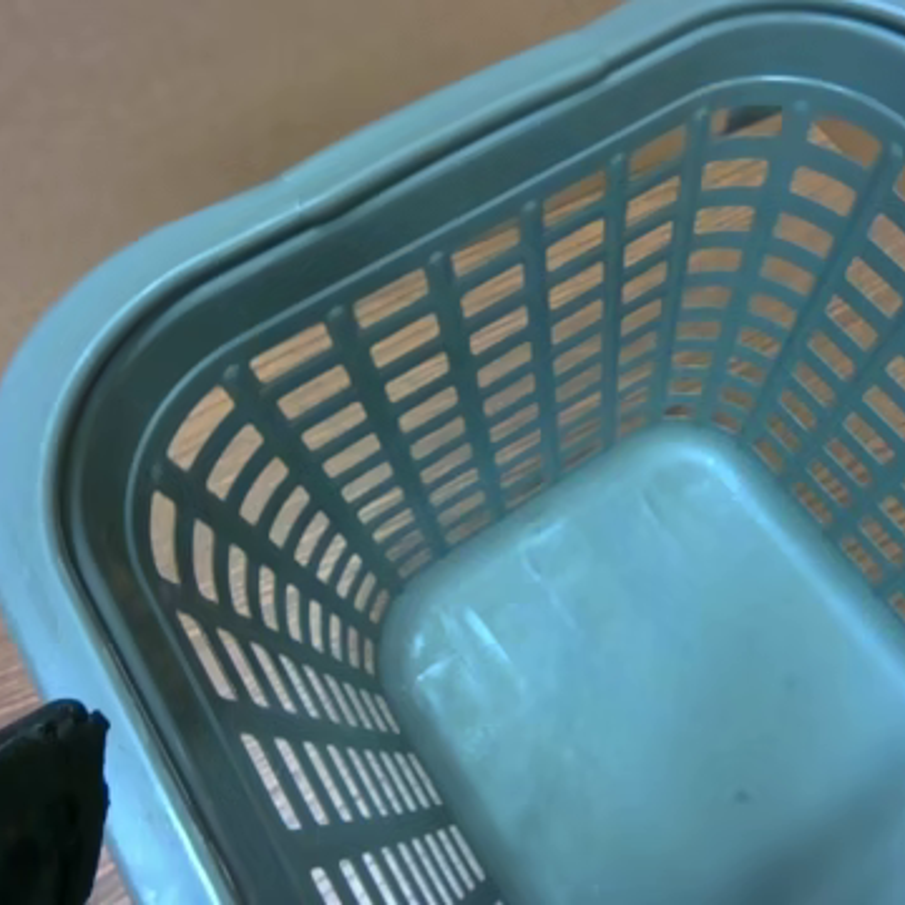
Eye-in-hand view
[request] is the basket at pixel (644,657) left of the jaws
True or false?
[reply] false
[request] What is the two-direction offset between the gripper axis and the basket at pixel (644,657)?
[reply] 5.4 cm right; 19.1 cm down
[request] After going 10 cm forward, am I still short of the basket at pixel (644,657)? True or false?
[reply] true
